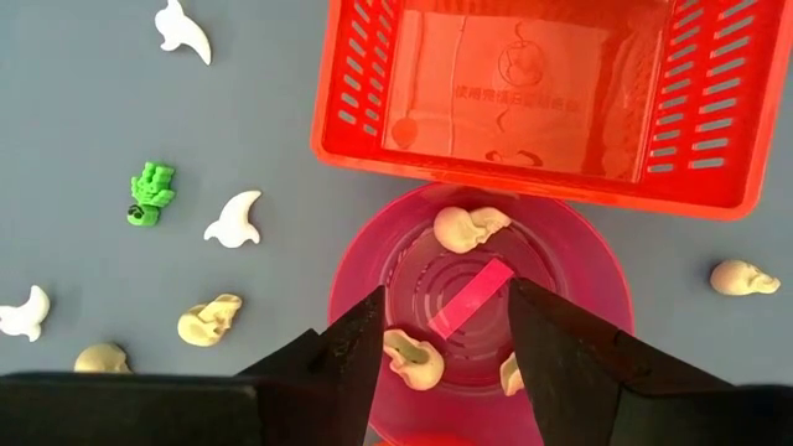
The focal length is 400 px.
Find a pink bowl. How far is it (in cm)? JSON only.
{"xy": [552, 248], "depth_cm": 18.7}
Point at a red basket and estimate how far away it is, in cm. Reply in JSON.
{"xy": [590, 100], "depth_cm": 18.6}
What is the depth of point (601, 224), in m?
0.19
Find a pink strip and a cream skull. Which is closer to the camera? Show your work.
Pink strip: pixel (497, 273), depth ≈ 19.5 cm
Cream skull: pixel (739, 279), depth ≈ 17.1 cm
Depths: 17.1 < 19.5
Closer to the camera: cream skull
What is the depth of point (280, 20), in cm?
20.5
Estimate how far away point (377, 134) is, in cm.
19.1
